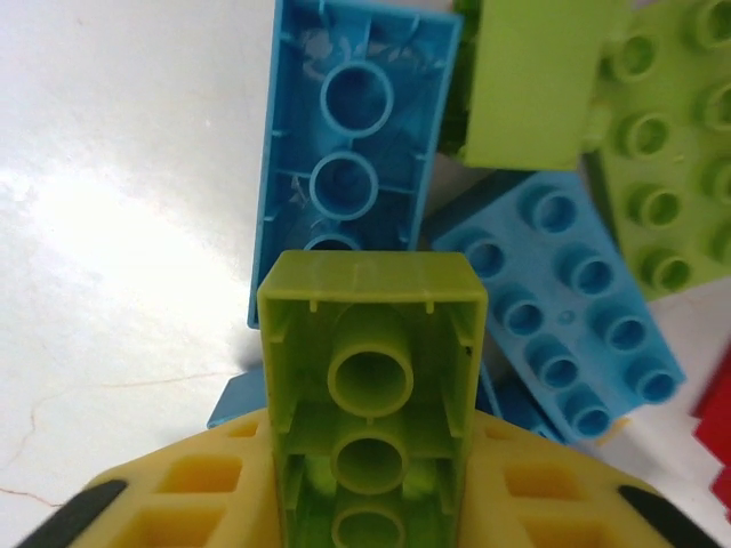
[INFO] more remote of point 298,190 and the lime brick at 371,344: point 298,190
[INFO] distance from point 72,481 to point 463,428: 0.133m
[INFO] point 72,481 distance from viewpoint: 0.138m
